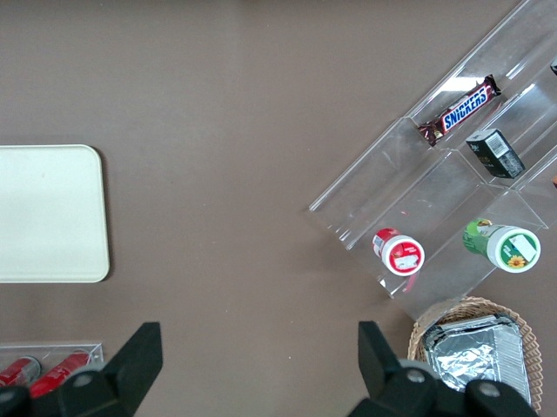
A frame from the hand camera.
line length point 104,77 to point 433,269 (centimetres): 65.7
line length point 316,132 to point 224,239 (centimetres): 25.3
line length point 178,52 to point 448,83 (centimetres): 45.6
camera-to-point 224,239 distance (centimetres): 63.3
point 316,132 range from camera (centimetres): 60.1
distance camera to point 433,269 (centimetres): 58.9
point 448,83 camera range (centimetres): 57.6
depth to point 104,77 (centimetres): 60.4
